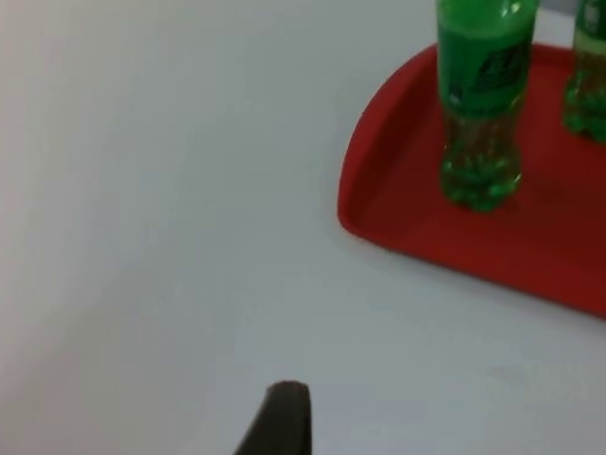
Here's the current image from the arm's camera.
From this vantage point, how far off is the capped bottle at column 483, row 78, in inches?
18.0 inches.
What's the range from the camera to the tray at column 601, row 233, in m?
Approximately 0.521 metres.
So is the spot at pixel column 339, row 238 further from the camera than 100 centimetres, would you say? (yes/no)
no
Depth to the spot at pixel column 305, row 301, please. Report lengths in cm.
About 52.4 centimetres.
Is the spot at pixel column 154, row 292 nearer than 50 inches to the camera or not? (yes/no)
yes
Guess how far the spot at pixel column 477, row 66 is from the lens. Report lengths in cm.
Somewhere near 45.0 centimetres.
